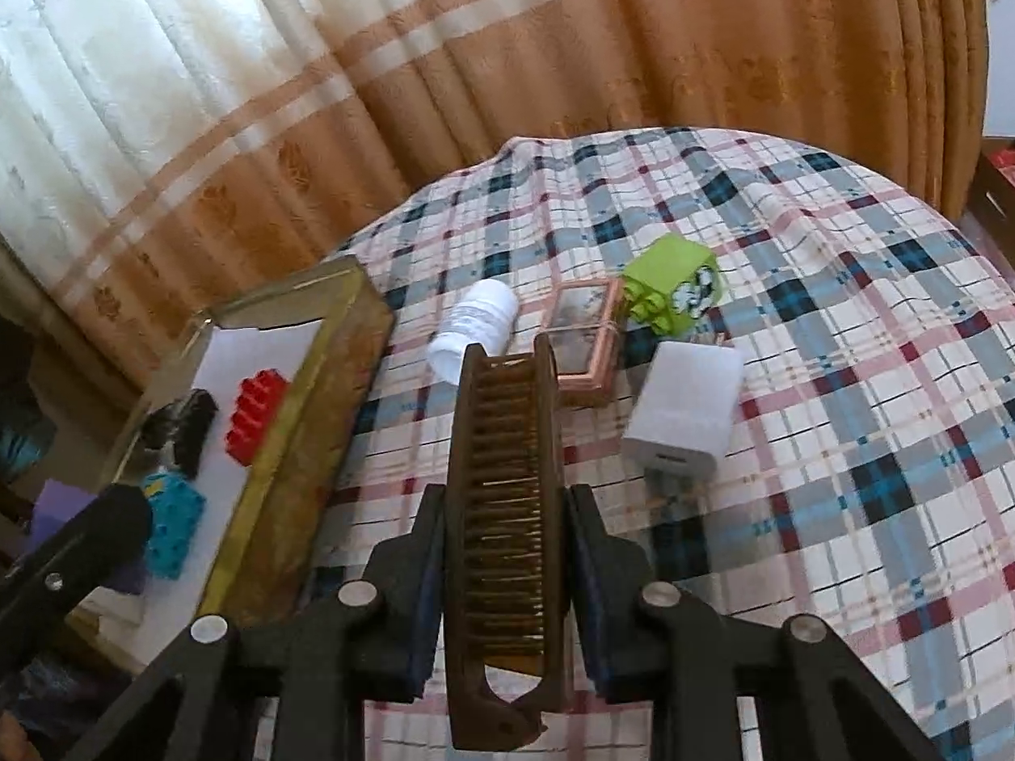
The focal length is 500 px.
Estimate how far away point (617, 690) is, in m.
0.06
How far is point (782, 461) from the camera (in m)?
0.17
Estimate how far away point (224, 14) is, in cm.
45.0
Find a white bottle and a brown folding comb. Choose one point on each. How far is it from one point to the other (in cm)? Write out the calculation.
White bottle: pixel (482, 319), depth ≈ 25.4 cm
Brown folding comb: pixel (504, 567), depth ≈ 9.5 cm
Offset across the image ≈ 6.7 cm
Depth offset = 25.4 - 9.5 = 15.9 cm
Total distance = sqrt(offset across the image^2 + depth offset^2) = sqrt(6.7^2 + 15.9^2) = 17.3 cm
